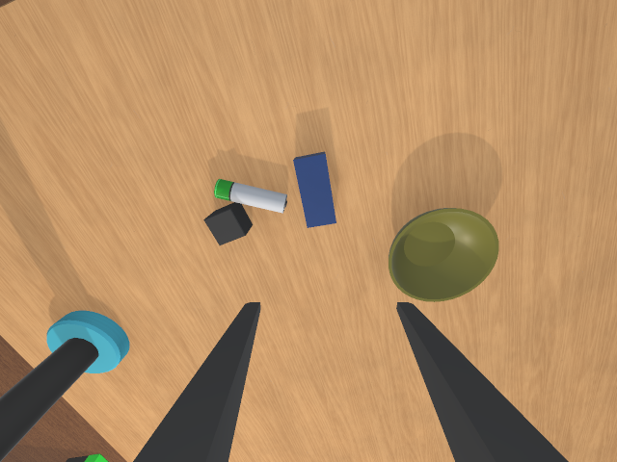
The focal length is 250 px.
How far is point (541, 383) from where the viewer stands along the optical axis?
0.33 m

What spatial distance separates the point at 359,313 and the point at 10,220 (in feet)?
1.30

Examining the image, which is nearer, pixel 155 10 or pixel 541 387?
pixel 155 10

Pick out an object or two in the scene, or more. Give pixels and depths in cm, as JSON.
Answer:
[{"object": "block", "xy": [315, 189], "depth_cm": 21.9}, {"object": "bowl", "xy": [442, 254], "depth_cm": 25.7}, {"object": "battery", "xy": [250, 195], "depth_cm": 22.6}]

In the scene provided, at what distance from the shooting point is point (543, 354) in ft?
1.02

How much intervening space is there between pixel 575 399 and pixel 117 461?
2371 millimetres

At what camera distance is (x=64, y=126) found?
22.5cm

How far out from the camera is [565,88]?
20.0cm

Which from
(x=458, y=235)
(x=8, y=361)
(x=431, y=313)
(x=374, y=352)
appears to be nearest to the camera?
(x=458, y=235)

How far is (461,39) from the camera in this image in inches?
7.48

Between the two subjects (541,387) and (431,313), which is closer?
(431,313)

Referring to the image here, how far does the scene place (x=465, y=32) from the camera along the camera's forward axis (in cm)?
18.8

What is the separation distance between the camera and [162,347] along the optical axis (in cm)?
33.0

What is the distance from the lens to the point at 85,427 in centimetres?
145.1

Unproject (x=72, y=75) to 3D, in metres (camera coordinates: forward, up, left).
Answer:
(0.209, 0.131, 0.199)

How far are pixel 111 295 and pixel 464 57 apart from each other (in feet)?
1.42

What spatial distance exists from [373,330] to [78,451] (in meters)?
2.34

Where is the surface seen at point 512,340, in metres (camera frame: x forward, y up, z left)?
(0.303, -0.134, -0.250)
